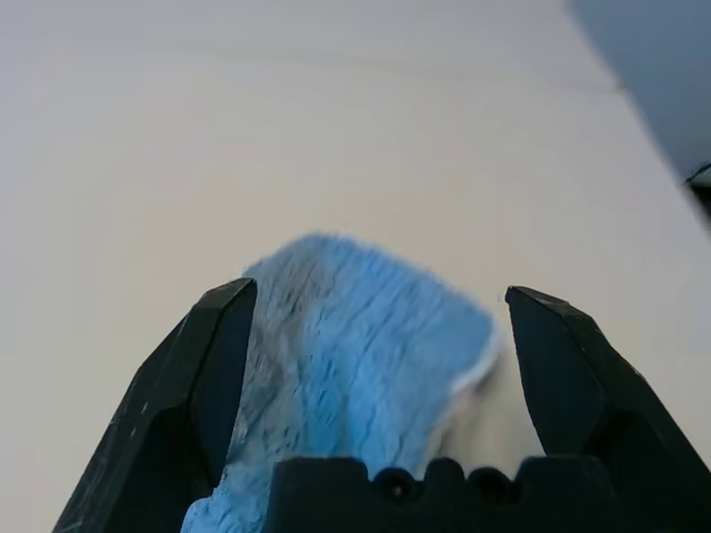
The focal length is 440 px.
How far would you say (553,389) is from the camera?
96 millimetres

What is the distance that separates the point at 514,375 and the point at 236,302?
138 millimetres

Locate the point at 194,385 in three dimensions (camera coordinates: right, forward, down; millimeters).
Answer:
(-28, 78, 21)

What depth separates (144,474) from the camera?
0.067 m

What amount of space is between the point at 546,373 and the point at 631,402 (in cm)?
2.4

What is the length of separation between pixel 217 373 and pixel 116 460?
29 millimetres

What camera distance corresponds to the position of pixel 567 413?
89 mm

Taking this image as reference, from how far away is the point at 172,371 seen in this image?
8.1cm

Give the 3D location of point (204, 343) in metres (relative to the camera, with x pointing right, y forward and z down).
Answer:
(-0.029, 0.088, 0.016)

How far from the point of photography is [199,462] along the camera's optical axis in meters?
0.084

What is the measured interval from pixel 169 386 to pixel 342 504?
3.8 centimetres

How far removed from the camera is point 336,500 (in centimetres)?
5.8

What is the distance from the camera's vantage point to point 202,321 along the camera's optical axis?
9.5 cm

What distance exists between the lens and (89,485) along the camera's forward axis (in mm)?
62

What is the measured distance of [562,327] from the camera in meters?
0.096

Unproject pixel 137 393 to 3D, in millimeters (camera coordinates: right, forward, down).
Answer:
(-37, 76, 22)

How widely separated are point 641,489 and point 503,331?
0.137m

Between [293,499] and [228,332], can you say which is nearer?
[293,499]

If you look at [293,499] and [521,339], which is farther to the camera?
[521,339]
